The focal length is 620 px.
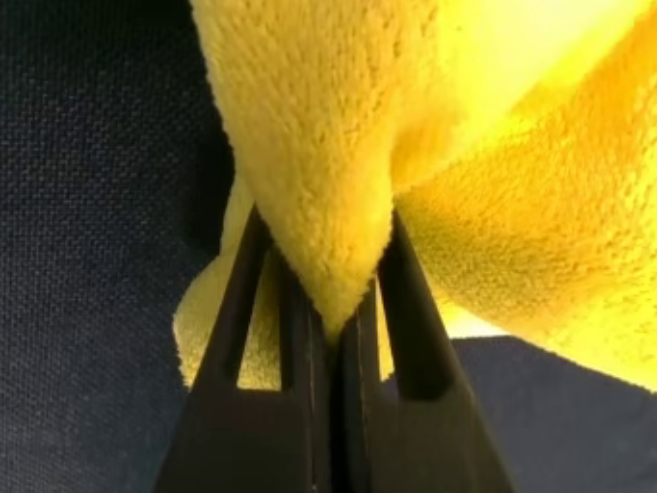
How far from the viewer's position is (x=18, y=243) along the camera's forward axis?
125 millimetres

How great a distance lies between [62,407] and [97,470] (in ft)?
0.10

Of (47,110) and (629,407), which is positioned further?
(629,407)

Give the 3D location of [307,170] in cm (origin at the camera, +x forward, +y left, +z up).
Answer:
(10.0, 0.4, 1.2)

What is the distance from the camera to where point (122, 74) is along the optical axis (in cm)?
12.0

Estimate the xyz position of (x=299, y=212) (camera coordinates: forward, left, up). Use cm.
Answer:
(10.1, 0.5, 0.5)

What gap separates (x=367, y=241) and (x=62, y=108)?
66mm

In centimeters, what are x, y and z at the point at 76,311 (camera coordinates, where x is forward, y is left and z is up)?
(14.1, 6.0, -1.5)

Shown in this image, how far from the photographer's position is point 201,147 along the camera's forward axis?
0.14m

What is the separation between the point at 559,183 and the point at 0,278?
12.2 cm

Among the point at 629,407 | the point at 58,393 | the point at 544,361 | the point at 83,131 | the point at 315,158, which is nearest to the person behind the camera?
the point at 315,158

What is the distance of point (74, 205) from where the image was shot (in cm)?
12.8

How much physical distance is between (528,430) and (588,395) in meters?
0.03

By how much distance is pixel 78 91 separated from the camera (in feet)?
0.38

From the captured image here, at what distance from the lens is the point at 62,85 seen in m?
0.12

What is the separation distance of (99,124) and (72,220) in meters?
0.02

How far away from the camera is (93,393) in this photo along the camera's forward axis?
15.6 cm

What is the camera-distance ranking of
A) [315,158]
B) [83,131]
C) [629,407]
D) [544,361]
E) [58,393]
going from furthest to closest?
[629,407]
[544,361]
[58,393]
[83,131]
[315,158]

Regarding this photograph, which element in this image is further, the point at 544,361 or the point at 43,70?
the point at 544,361

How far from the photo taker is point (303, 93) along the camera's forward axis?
98 millimetres

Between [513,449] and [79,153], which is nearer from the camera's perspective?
[79,153]

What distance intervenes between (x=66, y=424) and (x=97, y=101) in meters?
0.09

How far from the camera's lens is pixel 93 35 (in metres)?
0.11
